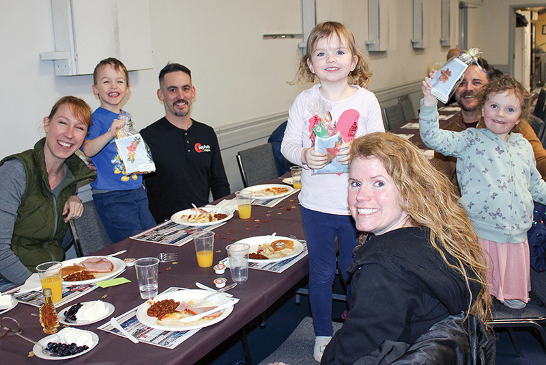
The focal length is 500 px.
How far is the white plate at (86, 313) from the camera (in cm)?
160.1
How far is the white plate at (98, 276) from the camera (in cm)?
197.9
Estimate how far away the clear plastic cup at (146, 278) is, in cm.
174.1
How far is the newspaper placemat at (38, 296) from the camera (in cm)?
179.7
